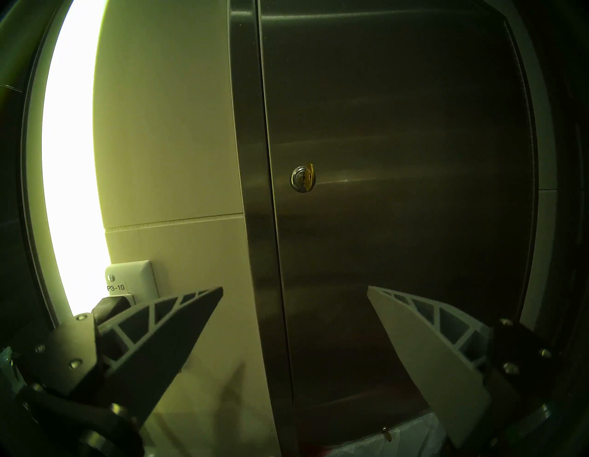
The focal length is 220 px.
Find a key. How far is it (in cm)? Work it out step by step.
Position in the image: (309, 178)
Edge pixels: (309, 163), (309, 191)
Apparent span = 191 - 163 = 28 px
Actual span ≈ 2.4 cm
Distance from the camera = focal length * actual span / apparent span = 220 * 2.4 / 28 = 18.9 cm
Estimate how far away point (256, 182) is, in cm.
18.5
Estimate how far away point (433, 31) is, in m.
0.193
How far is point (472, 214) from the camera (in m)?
0.241
